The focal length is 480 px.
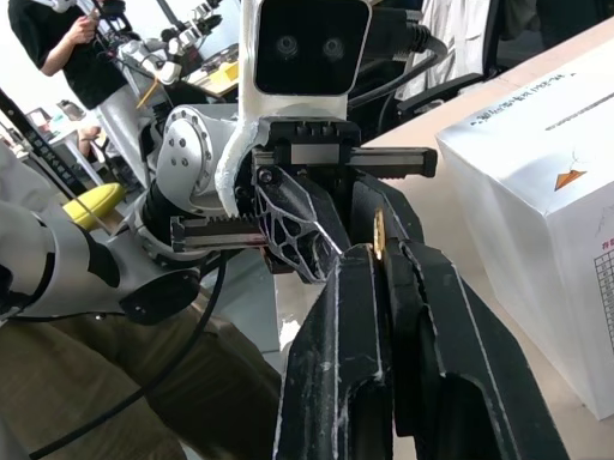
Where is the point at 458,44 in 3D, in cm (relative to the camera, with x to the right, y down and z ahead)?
(40.0, -48.9, 122.9)

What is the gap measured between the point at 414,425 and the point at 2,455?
0.673 ft

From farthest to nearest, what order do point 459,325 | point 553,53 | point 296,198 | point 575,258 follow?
point 553,53
point 575,258
point 296,198
point 459,325

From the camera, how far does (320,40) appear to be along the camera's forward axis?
0.18 m

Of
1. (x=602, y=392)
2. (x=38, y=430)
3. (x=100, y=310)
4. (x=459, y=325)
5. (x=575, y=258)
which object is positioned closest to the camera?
(x=459, y=325)

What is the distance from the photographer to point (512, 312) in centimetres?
31.5

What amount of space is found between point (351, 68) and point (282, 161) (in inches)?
1.88

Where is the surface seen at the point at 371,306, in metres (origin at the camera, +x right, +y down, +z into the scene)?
(0.010, 0.011, 0.070)

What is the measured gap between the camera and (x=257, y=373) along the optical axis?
2.722 ft

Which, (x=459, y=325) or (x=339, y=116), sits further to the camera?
(x=339, y=116)

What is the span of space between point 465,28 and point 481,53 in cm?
11.0

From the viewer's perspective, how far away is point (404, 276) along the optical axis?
0.08 metres

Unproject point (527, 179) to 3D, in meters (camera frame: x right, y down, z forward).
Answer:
(0.099, -0.023, 0.208)

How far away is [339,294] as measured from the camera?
72 millimetres

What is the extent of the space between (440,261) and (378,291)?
13mm

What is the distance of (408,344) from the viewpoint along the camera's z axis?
0.225 ft

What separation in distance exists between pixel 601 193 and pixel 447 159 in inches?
4.59

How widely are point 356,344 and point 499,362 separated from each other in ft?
0.06

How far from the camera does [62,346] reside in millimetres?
499

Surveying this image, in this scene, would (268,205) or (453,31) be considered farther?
(453,31)

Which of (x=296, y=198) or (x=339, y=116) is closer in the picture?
(x=296, y=198)

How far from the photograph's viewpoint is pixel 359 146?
19.1 cm

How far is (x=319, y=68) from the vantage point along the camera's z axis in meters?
0.19
